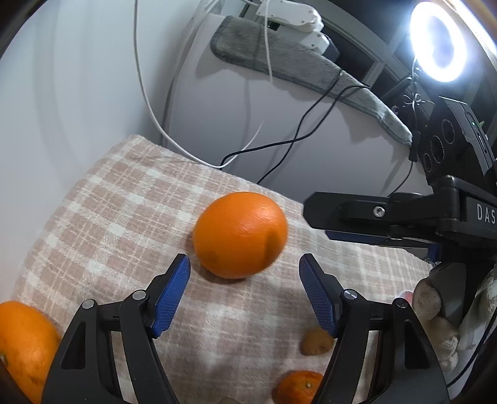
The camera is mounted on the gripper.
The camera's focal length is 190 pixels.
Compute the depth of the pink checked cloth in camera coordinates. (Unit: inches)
5 in.
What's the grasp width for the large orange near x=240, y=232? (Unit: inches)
3 in.
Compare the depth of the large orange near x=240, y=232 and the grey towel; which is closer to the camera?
The large orange.
